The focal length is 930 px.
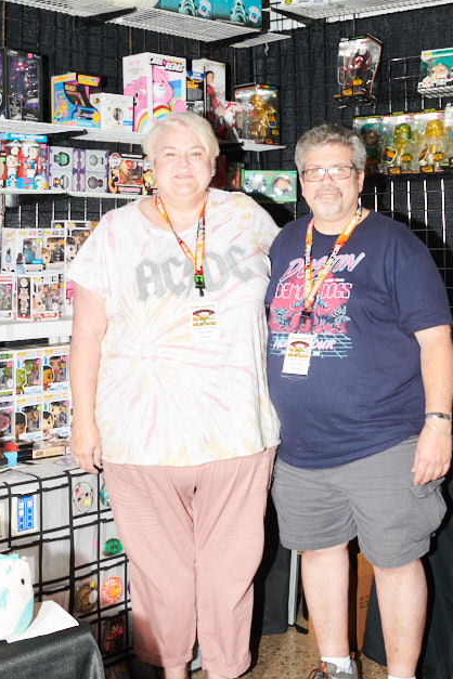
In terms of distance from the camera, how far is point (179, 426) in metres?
2.46

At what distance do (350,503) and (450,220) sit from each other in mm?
1475

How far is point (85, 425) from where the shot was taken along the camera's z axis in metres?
2.56

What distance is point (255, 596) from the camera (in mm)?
3268

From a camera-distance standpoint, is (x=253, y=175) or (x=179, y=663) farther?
(x=253, y=175)

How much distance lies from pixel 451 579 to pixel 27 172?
2.00 meters

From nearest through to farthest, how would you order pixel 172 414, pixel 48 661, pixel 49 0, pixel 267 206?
pixel 48 661 < pixel 172 414 < pixel 49 0 < pixel 267 206

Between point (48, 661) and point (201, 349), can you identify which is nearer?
point (48, 661)

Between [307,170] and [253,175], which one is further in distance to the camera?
[253,175]

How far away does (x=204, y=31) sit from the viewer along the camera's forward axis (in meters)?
4.04

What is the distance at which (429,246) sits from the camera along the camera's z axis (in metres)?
3.65

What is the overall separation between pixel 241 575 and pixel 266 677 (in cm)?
58

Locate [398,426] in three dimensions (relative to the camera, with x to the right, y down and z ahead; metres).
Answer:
(0.46, 0.23, 2.47)

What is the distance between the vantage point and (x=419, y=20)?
3.67 metres

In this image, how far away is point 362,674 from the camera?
300 cm

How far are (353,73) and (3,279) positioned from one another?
5.19 feet

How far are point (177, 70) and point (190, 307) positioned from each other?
1607 millimetres

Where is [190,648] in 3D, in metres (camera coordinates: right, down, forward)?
(-0.10, 0.88, 2.69)

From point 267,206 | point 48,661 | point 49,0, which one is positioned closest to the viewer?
point 48,661

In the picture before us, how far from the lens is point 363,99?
366 centimetres

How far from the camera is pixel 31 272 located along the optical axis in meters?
3.40

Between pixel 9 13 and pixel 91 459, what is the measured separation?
1.95m

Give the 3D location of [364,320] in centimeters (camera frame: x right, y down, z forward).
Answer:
(37, -5, 244)
